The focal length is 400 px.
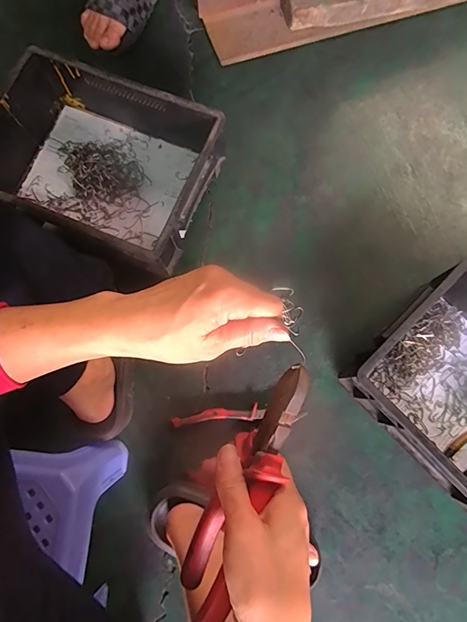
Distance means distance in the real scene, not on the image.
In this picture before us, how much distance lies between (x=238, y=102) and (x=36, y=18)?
429 millimetres

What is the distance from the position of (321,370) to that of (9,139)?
2.040ft

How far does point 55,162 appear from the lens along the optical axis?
26.91 inches

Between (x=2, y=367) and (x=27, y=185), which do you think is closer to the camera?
(x=2, y=367)

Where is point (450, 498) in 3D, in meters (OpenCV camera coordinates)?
(0.323, 0.279, 0.602)

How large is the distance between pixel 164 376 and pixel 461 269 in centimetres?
46.5

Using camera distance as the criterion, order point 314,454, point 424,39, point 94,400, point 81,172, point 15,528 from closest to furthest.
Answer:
point 15,528 < point 94,400 < point 314,454 < point 81,172 < point 424,39

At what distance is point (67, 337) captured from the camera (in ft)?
0.858

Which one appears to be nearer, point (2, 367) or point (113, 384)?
point (2, 367)

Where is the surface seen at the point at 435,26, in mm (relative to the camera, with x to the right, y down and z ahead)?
(406, -572, 779)

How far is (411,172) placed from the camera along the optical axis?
712mm

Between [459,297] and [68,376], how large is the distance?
1.973ft

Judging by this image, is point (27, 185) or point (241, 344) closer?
point (241, 344)

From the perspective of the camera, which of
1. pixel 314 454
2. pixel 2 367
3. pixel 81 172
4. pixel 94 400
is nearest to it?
pixel 2 367

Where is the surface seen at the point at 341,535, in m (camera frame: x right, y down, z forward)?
(0.159, 0.329, 0.594)

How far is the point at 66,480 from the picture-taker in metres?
0.466

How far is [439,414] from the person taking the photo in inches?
24.67

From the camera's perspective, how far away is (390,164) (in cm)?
71.2

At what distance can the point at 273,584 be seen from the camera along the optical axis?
224 mm

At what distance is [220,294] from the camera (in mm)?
258

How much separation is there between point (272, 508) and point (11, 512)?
0.293 metres

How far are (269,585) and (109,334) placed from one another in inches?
6.84

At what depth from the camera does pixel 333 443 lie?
0.614 m
